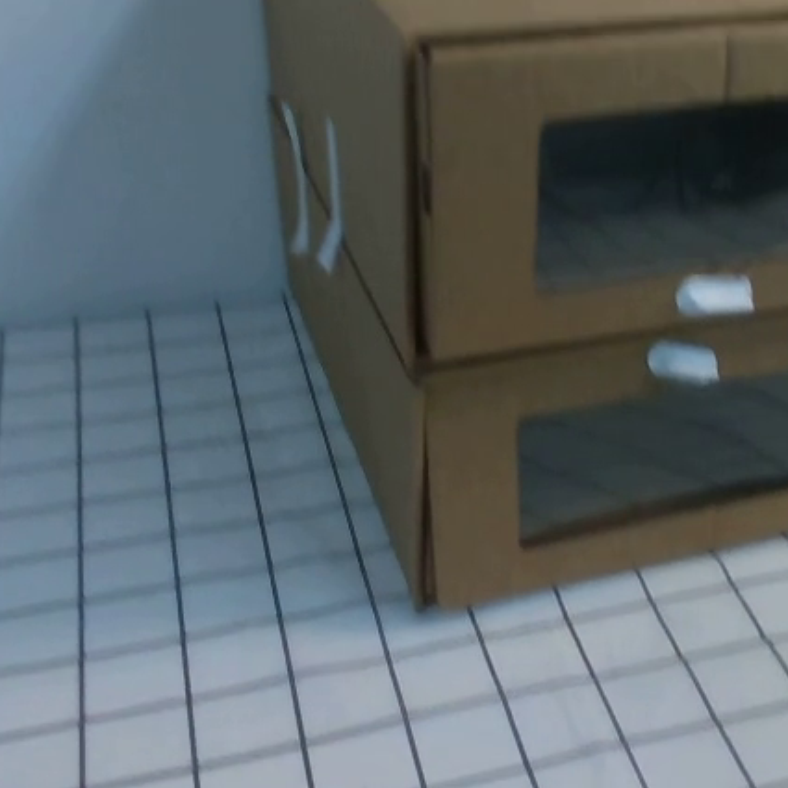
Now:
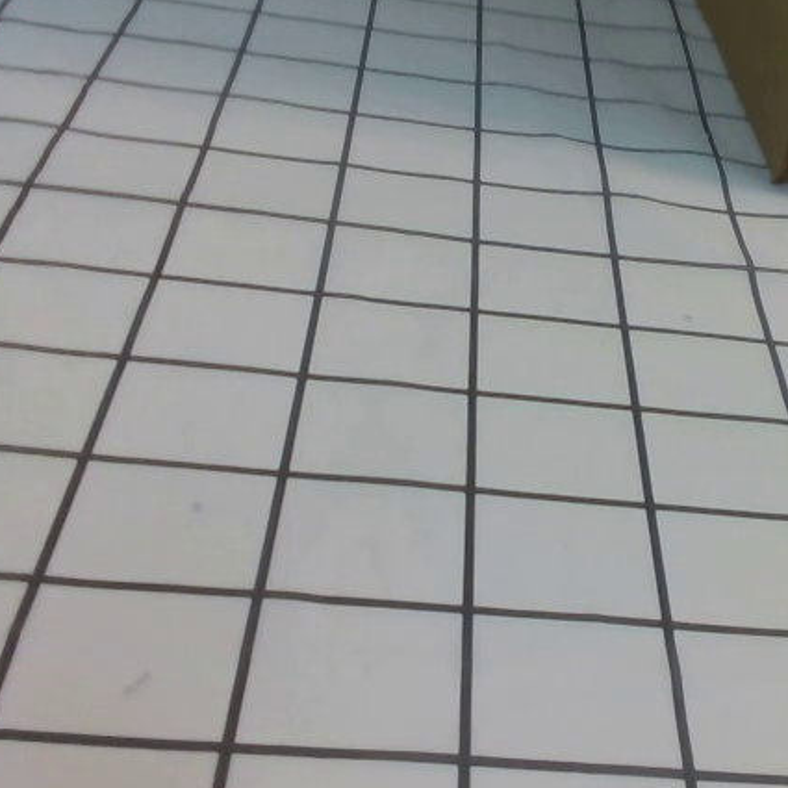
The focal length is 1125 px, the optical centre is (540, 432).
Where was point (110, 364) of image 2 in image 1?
out of view
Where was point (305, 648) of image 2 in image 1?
out of view
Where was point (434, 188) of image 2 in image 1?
[154, 721]
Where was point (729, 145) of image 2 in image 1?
[381, 577]
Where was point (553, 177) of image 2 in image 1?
[246, 672]
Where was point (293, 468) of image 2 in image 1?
out of view
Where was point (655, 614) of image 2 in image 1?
out of view
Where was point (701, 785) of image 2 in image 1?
out of view
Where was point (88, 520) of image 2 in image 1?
out of view
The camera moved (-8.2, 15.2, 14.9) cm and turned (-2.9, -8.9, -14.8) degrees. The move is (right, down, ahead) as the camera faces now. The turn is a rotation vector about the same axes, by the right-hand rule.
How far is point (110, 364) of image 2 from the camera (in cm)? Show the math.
Match in image 1: out of view, so can't triangulate
Depth by eye ≈ 30.3 cm
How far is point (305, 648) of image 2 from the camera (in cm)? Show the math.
Match in image 1: out of view, so can't triangulate
Depth by eye ≈ 24.5 cm
